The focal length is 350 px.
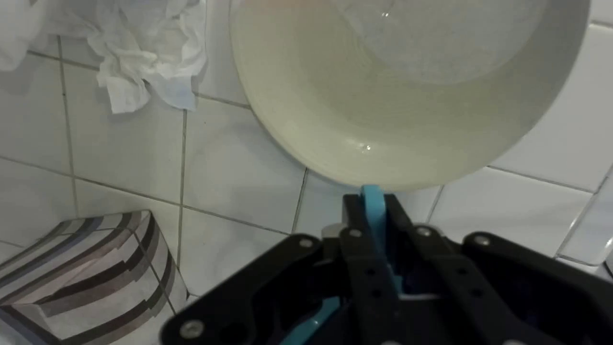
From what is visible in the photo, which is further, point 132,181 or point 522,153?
point 132,181

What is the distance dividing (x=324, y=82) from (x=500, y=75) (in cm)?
12.1

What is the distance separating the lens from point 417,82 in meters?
0.26

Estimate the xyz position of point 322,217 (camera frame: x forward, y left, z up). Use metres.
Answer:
(0.317, -0.012, -0.038)

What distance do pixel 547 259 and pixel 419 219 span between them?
19.3cm

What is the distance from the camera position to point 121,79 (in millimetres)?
288

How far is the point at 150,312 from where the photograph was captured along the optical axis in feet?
1.04

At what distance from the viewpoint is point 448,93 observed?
0.825ft

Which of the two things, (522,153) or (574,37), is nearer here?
(574,37)

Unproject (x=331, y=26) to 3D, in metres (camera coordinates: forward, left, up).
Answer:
(0.252, -0.016, 0.107)

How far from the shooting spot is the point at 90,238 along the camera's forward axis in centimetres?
31.9

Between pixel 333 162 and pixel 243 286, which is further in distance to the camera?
pixel 333 162

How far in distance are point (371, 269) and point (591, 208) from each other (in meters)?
0.27

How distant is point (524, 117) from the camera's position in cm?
22.8

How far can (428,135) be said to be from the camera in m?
0.26

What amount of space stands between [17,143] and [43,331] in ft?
0.60

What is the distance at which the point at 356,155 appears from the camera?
26.9 cm

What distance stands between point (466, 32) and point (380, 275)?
206 mm

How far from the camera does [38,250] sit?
1.054 feet

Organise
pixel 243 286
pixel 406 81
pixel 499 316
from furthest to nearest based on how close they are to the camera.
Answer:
pixel 406 81, pixel 243 286, pixel 499 316

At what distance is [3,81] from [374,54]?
331mm

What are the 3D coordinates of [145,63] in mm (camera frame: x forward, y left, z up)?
(281, 131, 90)

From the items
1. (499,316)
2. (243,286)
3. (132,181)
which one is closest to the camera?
(499,316)
